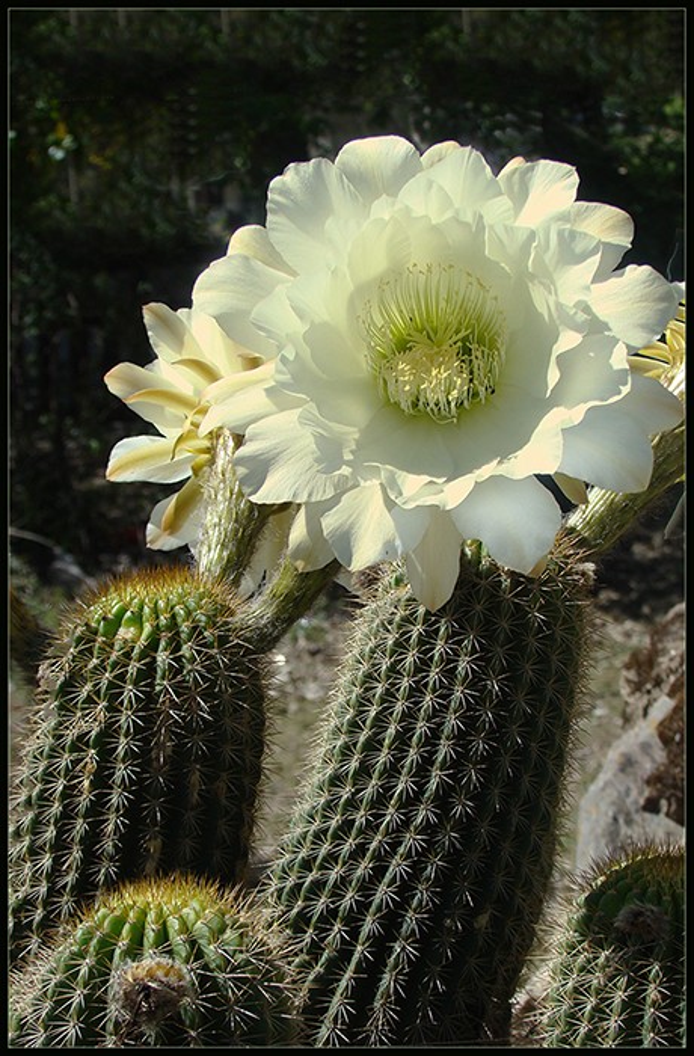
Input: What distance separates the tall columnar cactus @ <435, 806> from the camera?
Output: It's about 0.641 meters away.
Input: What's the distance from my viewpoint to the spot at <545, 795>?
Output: Somewhere near 0.651 meters.
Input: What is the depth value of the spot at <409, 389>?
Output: Maybe 0.601 meters.
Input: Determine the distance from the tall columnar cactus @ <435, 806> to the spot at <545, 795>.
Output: I'd say 0.043 meters.
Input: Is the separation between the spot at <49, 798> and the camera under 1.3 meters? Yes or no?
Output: Yes
